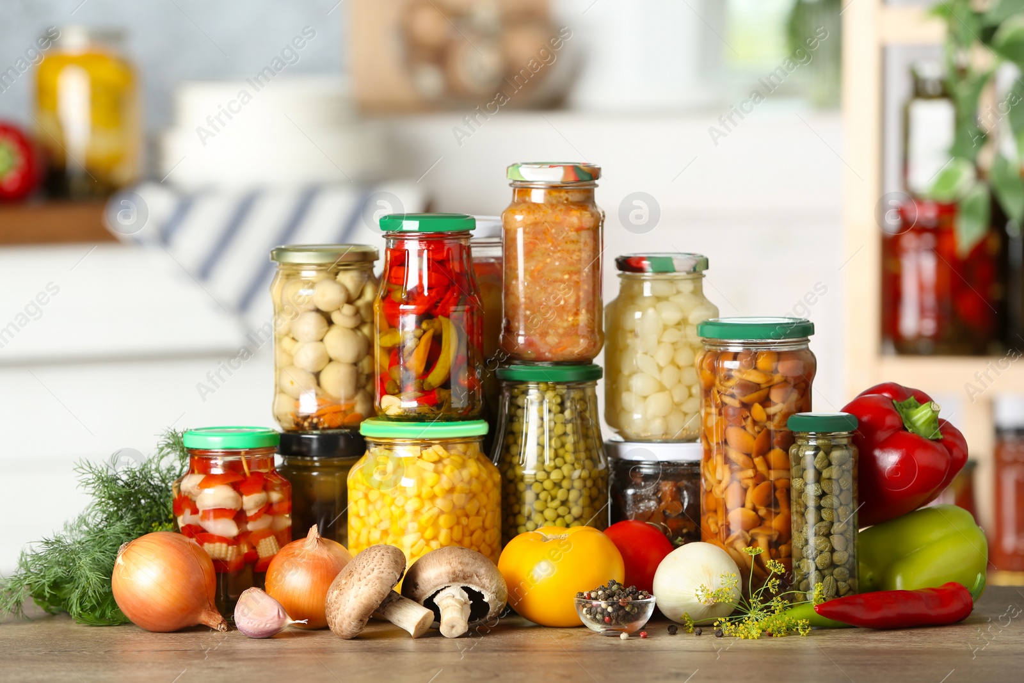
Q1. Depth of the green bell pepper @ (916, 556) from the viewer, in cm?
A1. approx. 115.8 cm

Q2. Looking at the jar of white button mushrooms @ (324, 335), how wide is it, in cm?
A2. approx. 6.6 cm

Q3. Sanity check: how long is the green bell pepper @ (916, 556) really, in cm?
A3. approx. 14.2 cm

